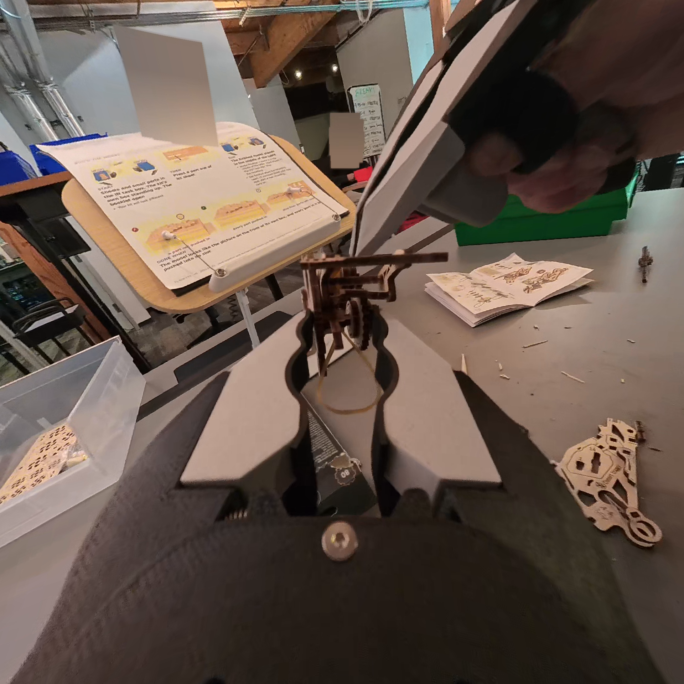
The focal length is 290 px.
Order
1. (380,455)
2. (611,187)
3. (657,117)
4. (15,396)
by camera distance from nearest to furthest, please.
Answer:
(380,455), (657,117), (611,187), (15,396)

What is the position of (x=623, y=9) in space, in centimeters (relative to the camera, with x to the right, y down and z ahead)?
(9.7, -11.4, 9.9)

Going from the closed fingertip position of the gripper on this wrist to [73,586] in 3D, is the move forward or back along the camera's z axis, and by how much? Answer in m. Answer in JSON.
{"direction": "back", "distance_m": 0.104}

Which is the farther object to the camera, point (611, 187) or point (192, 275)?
point (192, 275)

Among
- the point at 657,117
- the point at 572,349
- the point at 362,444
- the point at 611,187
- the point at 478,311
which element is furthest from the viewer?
the point at 478,311

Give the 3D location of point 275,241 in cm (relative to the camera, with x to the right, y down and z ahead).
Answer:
(-8.8, -13.5, 38.3)

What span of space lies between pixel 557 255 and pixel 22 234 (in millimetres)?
2722

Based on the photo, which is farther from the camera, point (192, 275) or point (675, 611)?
point (192, 275)

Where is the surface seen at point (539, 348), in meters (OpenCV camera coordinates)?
(0.225, 0.007, 0.326)

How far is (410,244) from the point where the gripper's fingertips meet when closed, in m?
0.731

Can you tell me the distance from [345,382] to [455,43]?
31.9 centimetres

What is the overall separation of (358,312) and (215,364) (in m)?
0.481

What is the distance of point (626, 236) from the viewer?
0.477 metres

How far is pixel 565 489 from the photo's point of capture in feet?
0.199

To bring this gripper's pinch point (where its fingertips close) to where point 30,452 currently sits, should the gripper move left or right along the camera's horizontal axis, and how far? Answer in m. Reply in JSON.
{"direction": "left", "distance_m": 0.504}

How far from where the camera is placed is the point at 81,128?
3069mm

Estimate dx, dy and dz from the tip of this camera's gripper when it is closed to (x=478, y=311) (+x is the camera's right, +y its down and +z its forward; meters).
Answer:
(0.184, -0.025, 0.236)

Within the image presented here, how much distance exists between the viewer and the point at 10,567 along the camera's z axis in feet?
0.964

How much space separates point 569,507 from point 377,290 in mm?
559

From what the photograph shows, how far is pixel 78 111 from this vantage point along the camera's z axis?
3140 mm

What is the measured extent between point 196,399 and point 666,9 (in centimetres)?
19.8

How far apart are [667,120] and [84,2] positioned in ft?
15.994

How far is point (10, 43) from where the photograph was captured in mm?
2450

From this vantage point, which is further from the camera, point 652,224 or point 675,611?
point 652,224

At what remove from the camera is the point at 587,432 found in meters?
0.234

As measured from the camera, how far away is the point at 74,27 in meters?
2.899

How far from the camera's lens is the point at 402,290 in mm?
568
